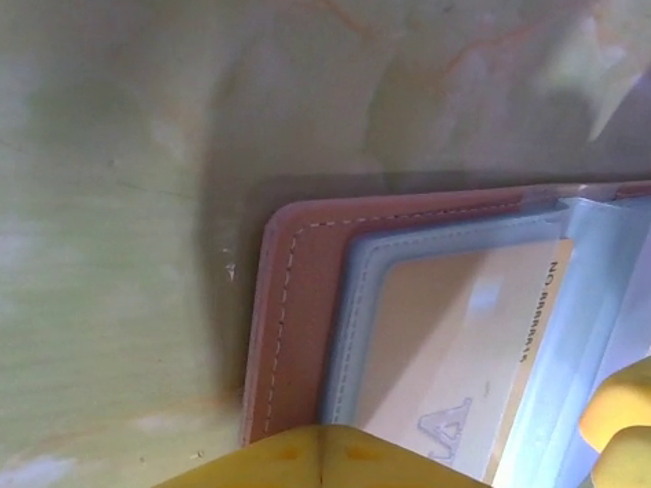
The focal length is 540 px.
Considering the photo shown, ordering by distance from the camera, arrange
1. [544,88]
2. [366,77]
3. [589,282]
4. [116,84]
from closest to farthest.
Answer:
1. [116,84]
2. [366,77]
3. [544,88]
4. [589,282]

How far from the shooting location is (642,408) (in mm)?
111

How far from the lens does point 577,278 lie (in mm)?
131

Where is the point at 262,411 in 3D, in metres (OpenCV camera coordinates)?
(-0.010, 0.026, 0.084)

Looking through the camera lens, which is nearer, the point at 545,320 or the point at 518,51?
the point at 518,51

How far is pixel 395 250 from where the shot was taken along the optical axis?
0.085m

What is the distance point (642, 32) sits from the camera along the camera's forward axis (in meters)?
0.123

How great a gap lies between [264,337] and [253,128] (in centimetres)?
3.0

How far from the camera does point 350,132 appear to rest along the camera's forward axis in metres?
0.081

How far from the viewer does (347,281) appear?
8.3 cm

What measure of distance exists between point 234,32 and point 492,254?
0.063m

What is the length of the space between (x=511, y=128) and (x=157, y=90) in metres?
0.071

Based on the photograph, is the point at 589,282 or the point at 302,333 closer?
the point at 302,333

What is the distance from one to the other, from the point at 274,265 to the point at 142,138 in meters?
0.025

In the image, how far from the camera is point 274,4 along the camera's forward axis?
6.6 centimetres

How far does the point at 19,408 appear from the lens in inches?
2.54

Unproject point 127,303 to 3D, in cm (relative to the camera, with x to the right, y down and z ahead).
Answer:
(-2.5, 0.8, 6.8)

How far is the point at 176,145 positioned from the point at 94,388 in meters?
0.034

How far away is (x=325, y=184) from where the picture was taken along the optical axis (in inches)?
3.21

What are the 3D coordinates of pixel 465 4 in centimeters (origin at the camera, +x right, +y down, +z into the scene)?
(2.2, -3.8, 8.6)

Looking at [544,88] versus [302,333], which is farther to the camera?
[544,88]

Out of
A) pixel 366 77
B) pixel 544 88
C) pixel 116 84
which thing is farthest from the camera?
pixel 544 88
